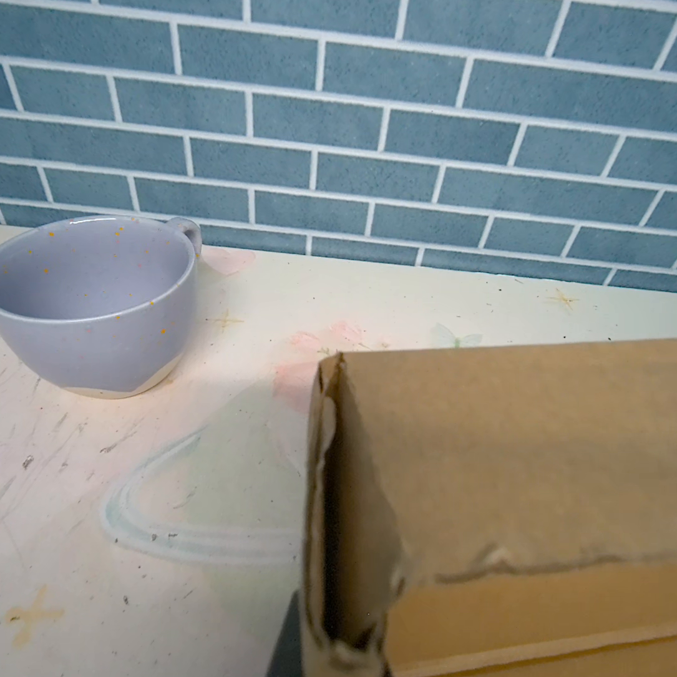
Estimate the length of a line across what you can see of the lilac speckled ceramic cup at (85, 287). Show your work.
Physical size ≈ 12.3 cm
Opposite edges: (80, 393), (90, 216)
Size in the image = √((90 - 80)² + (393 - 216)²) = 177 px
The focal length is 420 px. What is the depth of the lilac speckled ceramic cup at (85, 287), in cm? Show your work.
Depth = focal length × physical size / size in the image = 420 × 12.3 / 177 = 29.2 cm
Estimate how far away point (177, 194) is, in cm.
44.1
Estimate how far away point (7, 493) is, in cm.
22.3
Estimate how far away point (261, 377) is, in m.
0.300
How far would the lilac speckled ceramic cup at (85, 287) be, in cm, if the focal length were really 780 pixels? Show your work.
Depth = focal length × physical size / size in the image = 780 × 12.3 / 177 = 54.2 cm
